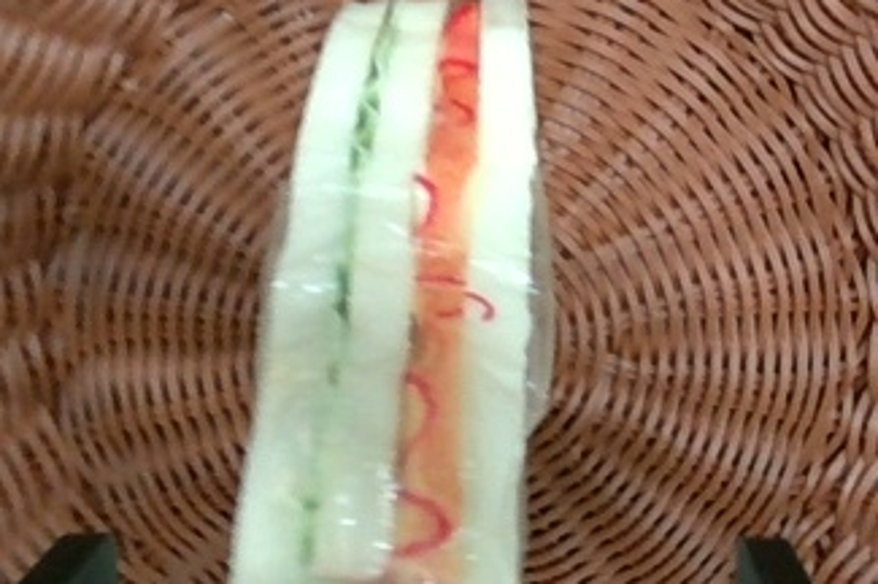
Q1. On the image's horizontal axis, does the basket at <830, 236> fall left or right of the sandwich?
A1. Right.

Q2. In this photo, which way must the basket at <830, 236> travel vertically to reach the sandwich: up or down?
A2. Down.

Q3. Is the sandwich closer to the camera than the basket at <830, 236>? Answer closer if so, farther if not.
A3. Closer.

